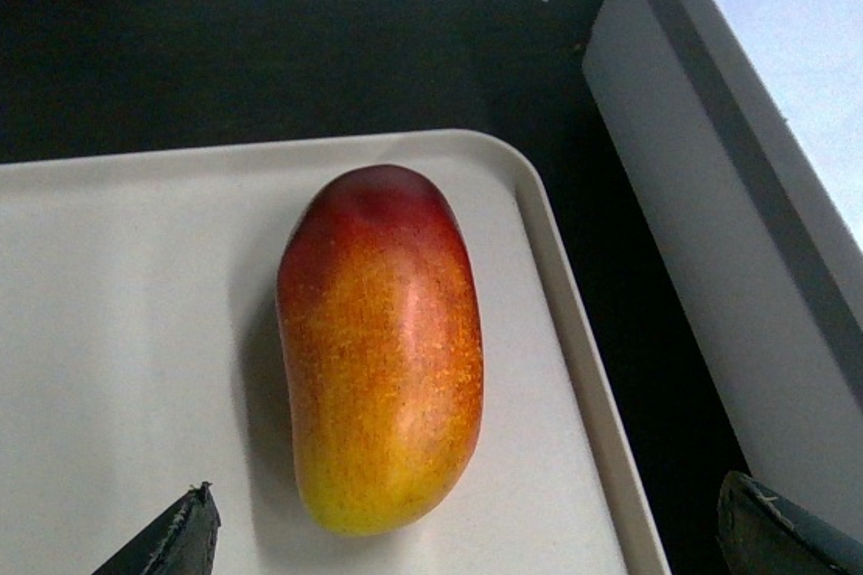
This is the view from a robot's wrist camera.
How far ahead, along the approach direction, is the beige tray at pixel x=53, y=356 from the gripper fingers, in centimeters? 10.9cm
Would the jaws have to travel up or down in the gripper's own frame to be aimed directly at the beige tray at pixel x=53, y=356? Down
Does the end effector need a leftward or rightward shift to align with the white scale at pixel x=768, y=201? Right
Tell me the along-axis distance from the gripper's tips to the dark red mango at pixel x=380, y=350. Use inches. 2.5in
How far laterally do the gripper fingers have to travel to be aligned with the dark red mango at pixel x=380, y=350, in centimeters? Left by 1.6cm
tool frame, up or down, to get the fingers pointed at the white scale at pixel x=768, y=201 Up
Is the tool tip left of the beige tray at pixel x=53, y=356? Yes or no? No
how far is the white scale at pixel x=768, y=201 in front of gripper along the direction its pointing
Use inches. 3.1in
